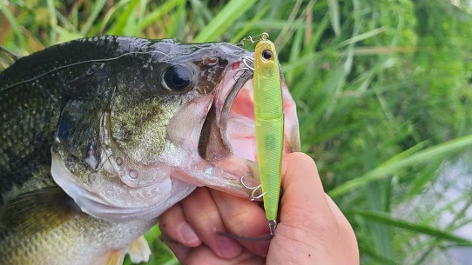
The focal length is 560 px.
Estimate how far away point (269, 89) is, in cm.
25.7
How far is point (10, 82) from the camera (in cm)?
33.9
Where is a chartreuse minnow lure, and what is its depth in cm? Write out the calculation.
Pixel: (268, 125)
Edge pixels: (265, 33), (272, 233)
Size in the image = sqrt((272 - 265)**2 + (233 - 33)**2) = 200 px
Real size ~ 9.3 cm
Distance = focal length * real size / size in the image = 560 * 9.3 / 200 = 26.0 cm
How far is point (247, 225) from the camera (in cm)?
33.2
